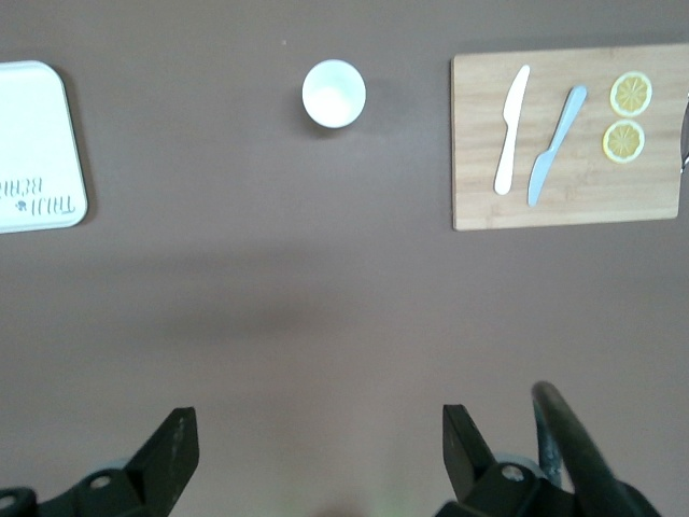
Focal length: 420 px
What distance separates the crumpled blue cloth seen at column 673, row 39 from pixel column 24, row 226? The camera can't see the crumpled blue cloth from here.
What distance separates the tray seen at column 38, row 144 from the camera? 57.3 centimeters
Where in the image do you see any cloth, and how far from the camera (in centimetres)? I can't spot any cloth.
